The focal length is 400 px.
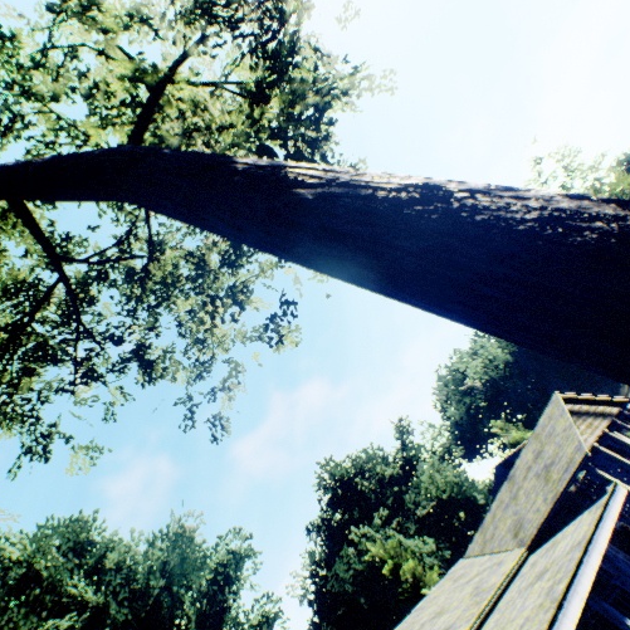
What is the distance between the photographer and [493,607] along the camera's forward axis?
12.1m

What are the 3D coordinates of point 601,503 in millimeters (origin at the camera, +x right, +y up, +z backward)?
(8295, -5506, -12010)

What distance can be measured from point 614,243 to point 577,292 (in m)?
0.17

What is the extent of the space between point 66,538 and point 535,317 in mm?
36113

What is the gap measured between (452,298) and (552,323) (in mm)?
370

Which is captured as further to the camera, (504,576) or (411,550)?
(411,550)

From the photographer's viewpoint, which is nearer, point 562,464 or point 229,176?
point 229,176

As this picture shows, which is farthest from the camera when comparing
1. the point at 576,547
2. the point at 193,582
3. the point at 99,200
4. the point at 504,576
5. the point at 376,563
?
the point at 376,563

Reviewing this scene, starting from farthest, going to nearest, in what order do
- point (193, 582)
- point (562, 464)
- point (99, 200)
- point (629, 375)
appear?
point (193, 582), point (562, 464), point (99, 200), point (629, 375)

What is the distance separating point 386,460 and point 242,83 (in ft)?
197

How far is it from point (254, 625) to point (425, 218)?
42.4m

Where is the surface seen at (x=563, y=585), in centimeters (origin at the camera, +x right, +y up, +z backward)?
(504, -551, -826)

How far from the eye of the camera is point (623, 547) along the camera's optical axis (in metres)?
16.9

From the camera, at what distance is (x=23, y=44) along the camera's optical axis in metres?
7.53

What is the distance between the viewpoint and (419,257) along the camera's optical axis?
1.73 m

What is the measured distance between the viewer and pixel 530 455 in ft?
61.4

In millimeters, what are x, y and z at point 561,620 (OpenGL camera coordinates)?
(4499, -5615, -7407)

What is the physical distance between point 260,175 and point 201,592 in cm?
4371

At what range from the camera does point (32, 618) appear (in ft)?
80.2

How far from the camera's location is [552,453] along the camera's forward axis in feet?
53.5

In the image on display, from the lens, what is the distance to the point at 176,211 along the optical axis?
3.04m

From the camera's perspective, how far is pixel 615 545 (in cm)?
1693
